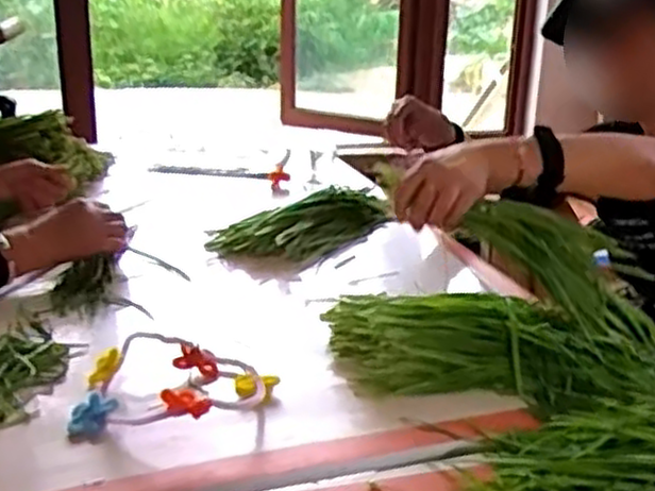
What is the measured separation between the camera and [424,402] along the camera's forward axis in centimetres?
77.4

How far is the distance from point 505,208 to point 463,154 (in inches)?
3.37

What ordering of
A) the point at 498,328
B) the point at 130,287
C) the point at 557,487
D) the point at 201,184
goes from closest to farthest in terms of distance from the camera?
the point at 557,487, the point at 498,328, the point at 130,287, the point at 201,184

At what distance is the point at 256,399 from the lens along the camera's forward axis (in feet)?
2.355

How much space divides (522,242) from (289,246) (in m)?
0.361

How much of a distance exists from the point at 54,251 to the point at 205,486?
0.458 m

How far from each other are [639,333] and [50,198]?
78.2 centimetres

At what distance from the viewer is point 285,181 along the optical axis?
4.548 ft

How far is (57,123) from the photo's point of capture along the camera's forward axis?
4.138ft

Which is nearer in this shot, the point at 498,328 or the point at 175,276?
the point at 498,328

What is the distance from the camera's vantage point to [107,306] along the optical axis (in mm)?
946

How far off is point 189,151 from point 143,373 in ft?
2.625

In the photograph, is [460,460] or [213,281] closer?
[460,460]

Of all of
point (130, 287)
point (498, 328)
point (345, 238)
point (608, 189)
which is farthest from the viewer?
point (345, 238)

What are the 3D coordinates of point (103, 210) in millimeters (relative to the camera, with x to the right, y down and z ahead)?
(-286, -44, 1036)

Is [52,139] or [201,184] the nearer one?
[52,139]

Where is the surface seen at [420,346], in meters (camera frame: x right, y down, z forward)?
(0.089, 0.097, 0.782)

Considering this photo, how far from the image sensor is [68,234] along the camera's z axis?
0.997 m

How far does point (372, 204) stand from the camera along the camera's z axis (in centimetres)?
121.8

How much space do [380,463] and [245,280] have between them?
17.95 inches

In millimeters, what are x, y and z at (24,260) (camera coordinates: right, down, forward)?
(-365, 19, 980)

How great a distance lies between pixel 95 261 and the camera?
1.005m

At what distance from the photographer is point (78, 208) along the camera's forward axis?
40.63 inches
